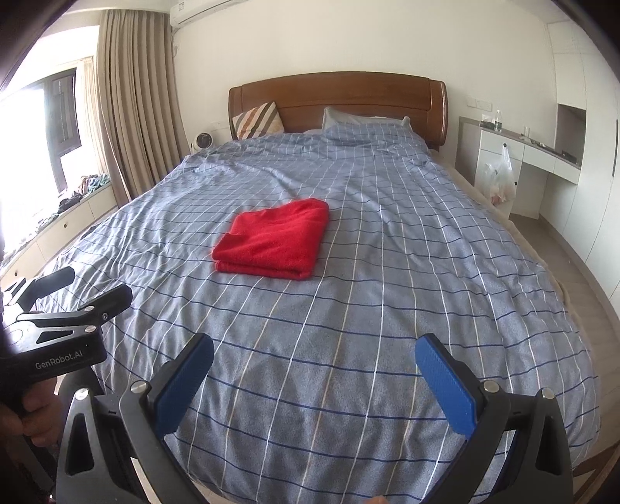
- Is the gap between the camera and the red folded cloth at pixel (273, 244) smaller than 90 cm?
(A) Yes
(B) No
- A
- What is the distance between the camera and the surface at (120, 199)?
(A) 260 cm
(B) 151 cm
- B
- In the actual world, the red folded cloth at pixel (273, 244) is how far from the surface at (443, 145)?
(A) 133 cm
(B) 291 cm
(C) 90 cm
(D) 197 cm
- D
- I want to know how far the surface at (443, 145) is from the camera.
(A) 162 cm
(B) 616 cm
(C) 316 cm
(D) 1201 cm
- A
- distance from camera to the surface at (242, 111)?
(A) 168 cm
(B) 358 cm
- A
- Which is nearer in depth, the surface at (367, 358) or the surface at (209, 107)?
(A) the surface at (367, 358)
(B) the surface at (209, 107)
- A
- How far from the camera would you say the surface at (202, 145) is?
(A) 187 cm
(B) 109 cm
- A
